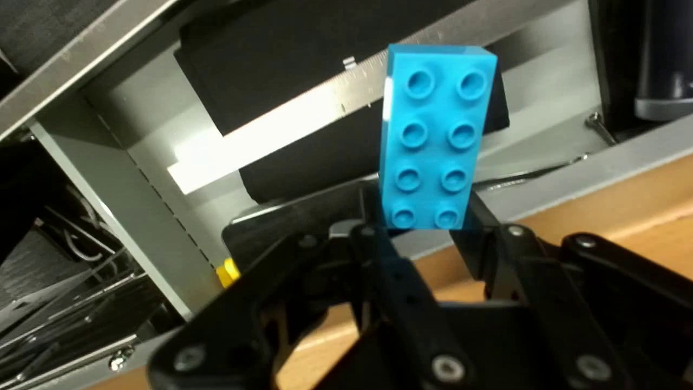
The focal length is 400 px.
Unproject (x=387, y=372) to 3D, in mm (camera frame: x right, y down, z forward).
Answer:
(8, 34, 76)

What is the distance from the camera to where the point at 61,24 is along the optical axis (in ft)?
4.170

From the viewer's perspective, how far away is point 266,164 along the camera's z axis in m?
0.349

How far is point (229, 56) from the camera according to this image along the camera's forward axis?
0.985 ft

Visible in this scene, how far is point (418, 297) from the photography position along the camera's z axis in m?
0.088

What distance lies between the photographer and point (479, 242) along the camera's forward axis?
0.146 m

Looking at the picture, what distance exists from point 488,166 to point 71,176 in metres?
0.353

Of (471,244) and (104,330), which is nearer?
(471,244)

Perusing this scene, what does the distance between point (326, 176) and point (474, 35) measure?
0.526 feet

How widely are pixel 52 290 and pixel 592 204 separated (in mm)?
2298

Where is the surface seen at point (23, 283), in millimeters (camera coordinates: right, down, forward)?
(-1588, 428, 1944)

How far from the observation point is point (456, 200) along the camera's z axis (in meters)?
0.151

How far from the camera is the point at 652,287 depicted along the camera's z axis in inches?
3.94

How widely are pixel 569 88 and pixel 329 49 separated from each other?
0.194 meters

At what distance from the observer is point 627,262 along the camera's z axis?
0.110 metres

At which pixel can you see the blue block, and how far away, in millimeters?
(436, 140), 140 millimeters

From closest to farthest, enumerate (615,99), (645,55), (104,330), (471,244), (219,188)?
(471,244), (645,55), (615,99), (219,188), (104,330)

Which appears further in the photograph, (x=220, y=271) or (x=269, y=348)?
(x=220, y=271)
